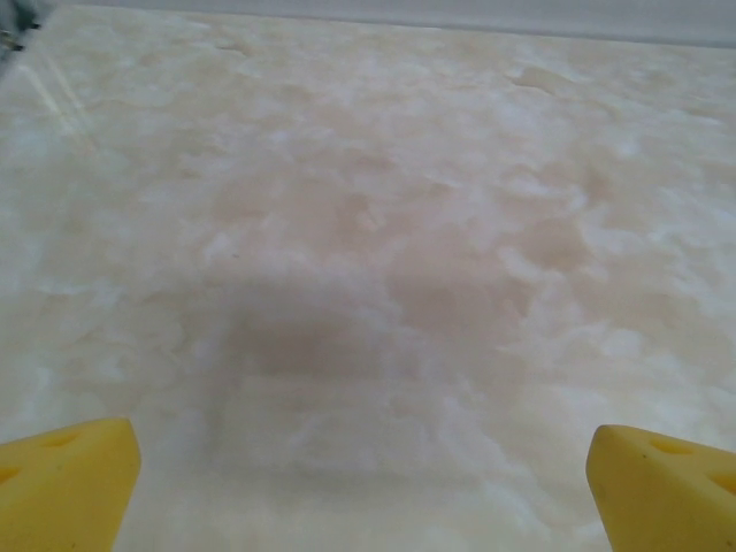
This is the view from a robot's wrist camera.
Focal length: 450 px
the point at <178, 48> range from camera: 323 mm
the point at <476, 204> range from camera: 255 mm
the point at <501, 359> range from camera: 207 mm
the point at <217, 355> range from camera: 203 mm
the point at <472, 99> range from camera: 303 mm
